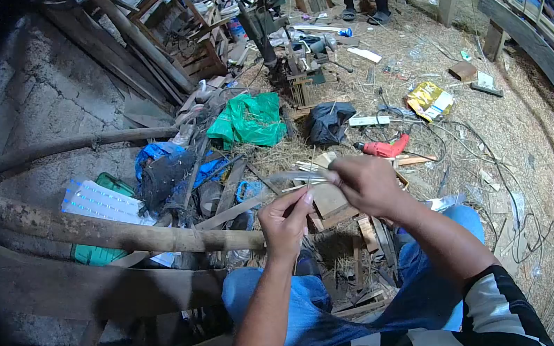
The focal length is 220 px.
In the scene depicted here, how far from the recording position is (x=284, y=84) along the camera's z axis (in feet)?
3.54

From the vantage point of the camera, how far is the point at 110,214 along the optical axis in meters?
0.76

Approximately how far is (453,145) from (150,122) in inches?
70.43

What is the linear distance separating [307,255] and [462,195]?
0.75m

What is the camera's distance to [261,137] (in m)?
0.97

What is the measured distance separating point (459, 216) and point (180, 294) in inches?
38.16

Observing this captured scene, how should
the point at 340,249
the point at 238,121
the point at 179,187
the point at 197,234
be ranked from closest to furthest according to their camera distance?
the point at 197,234, the point at 340,249, the point at 179,187, the point at 238,121

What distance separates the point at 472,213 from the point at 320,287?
570mm

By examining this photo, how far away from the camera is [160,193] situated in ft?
2.78

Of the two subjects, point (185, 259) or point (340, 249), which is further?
point (185, 259)

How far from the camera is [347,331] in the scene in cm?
40.7

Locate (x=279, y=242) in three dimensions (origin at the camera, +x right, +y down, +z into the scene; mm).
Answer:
(2, 101, 303)

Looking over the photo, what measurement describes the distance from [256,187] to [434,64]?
4.403 ft

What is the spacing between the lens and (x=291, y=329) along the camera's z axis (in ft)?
1.21

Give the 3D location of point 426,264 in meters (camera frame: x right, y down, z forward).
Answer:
(0.322, 0.195, 0.351)

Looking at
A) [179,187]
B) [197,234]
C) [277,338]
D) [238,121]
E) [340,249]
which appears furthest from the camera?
[238,121]

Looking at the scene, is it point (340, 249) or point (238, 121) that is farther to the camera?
point (238, 121)

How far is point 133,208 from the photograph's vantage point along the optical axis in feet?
2.82

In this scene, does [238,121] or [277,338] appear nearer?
[277,338]

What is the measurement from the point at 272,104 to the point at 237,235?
2.124ft

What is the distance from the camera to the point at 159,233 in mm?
566

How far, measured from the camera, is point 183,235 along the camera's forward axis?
24.81 inches

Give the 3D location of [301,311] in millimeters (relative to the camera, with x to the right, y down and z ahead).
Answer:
(49, 311, 408)
